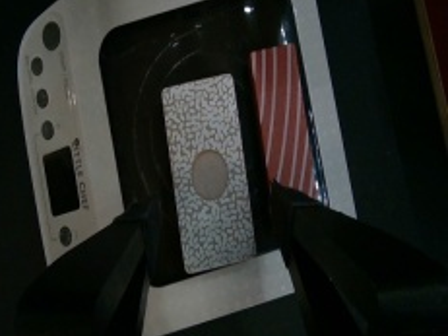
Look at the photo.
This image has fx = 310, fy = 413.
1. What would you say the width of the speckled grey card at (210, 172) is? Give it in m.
0.04
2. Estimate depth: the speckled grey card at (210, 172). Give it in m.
0.17
